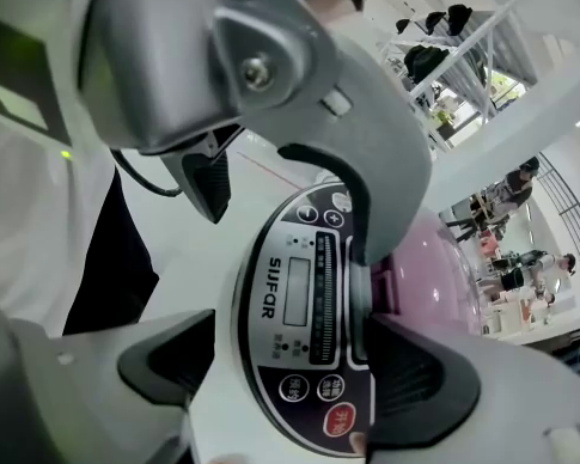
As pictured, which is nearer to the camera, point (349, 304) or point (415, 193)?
point (415, 193)

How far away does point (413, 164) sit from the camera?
53 millimetres

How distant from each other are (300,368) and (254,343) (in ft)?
0.092

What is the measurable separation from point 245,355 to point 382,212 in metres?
0.100

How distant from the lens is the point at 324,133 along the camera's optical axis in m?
0.053

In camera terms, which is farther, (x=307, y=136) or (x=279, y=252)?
(x=279, y=252)

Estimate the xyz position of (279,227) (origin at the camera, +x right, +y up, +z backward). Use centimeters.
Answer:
(-0.7, 0.3, -11.7)

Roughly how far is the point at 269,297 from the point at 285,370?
0.131 ft

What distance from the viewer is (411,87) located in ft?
3.142

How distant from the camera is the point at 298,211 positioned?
4.99 inches

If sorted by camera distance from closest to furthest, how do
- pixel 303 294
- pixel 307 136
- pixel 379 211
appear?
pixel 307 136
pixel 379 211
pixel 303 294

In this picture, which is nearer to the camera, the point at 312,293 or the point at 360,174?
the point at 360,174

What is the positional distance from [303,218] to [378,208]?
5.7cm

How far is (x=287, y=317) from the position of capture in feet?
0.304

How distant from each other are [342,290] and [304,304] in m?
0.025

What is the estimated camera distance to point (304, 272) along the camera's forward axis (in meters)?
0.105

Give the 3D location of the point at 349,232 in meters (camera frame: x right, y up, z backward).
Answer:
(0.043, -0.001, -0.125)

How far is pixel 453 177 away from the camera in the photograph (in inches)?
32.01

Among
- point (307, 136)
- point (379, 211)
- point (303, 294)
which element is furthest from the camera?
point (303, 294)

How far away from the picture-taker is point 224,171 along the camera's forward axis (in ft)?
0.436

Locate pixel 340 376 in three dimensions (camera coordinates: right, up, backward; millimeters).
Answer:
(28, -80, -83)

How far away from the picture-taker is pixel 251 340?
0.280 ft

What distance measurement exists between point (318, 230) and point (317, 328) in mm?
62
